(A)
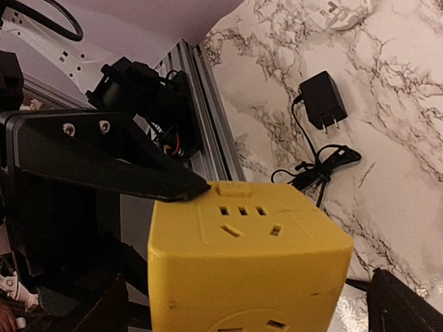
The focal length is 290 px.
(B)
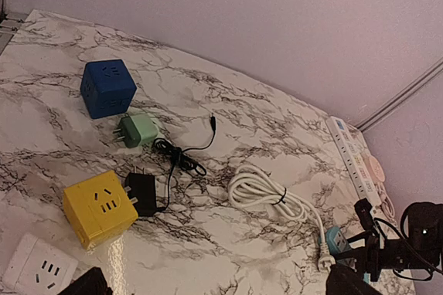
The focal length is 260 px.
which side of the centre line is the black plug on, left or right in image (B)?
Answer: left
